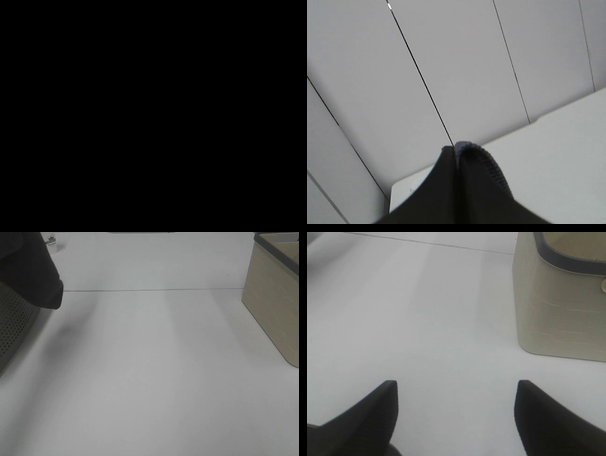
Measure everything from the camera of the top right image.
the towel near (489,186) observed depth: 79 millimeters
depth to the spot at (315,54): 863 millimeters
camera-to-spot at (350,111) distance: 964 millimeters
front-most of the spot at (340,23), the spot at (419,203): the spot at (419,203)
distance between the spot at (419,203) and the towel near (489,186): 25 millimeters
